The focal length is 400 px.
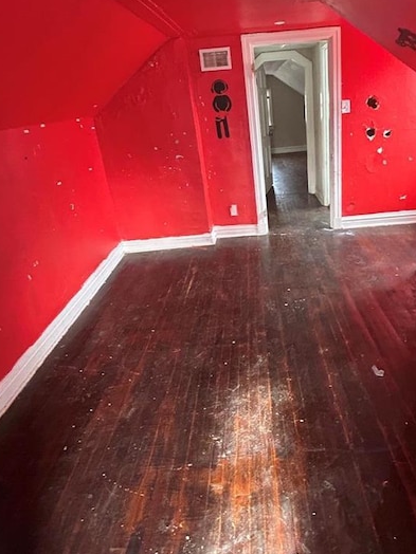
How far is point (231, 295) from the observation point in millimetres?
2932

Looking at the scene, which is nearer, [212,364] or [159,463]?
[159,463]

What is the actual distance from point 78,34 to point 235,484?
219cm

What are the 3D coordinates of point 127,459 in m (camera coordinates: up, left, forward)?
(-0.74, 0.32, 1.80)

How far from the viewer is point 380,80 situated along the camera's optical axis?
3.17 metres

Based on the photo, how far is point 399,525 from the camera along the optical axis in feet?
4.43

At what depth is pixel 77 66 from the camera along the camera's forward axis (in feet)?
7.63

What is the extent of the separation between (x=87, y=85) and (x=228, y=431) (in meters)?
2.37

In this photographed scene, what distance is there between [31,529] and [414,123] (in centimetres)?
377

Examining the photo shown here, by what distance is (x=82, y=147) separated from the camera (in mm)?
3273

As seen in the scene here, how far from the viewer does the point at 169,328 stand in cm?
267

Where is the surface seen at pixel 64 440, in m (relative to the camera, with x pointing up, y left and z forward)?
(-0.71, 0.62, 1.96)

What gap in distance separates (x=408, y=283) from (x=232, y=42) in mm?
2494

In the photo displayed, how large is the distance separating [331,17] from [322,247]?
75.4 inches

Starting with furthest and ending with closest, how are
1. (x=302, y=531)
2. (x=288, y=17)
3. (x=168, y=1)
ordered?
1. (x=288, y=17)
2. (x=168, y=1)
3. (x=302, y=531)

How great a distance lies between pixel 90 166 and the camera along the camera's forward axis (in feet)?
11.2

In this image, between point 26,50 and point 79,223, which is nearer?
point 26,50

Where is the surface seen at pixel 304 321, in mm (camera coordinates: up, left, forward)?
(-271, -617, 2483)

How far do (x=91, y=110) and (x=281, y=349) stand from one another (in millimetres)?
2462

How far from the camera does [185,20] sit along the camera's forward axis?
2579 millimetres

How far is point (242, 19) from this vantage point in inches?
105

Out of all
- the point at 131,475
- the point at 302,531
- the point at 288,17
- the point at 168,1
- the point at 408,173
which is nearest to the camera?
the point at 302,531

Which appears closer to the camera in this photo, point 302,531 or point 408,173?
point 302,531
